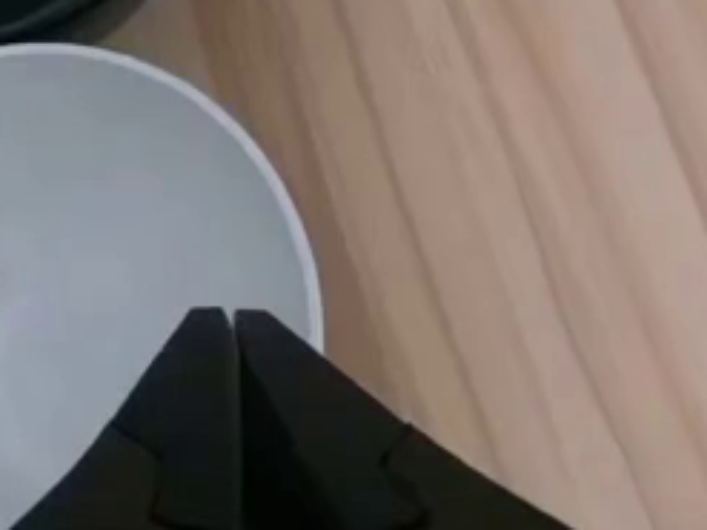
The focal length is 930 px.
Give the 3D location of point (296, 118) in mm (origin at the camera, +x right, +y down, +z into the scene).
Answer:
(-20, -51, 322)

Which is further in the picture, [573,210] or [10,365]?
[573,210]

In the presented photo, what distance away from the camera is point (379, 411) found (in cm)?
8.2

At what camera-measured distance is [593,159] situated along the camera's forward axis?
13.25 inches

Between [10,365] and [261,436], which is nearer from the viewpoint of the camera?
[261,436]

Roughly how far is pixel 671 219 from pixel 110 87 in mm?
200

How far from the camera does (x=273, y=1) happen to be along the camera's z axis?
328 millimetres

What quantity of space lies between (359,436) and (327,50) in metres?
0.268

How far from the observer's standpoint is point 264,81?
32.2cm

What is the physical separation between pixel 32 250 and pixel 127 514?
9.27 inches

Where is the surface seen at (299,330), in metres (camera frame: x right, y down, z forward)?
(-0.013, 0.015, 0.214)

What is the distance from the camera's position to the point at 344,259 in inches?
12.46

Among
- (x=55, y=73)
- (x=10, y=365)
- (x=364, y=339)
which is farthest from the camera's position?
(x=364, y=339)

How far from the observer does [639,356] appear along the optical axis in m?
0.328

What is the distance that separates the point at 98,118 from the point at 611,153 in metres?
0.182

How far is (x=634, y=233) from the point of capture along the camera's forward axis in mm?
335

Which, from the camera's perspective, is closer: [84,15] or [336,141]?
[84,15]

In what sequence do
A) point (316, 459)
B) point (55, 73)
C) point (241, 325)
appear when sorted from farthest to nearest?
point (55, 73) > point (241, 325) > point (316, 459)

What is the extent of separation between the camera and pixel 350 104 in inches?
12.82

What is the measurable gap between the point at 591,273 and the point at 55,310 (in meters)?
0.177

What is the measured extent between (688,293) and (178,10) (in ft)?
0.646

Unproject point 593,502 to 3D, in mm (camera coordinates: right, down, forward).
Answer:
(72, 73, 318)

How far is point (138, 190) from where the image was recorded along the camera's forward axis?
0.862 ft
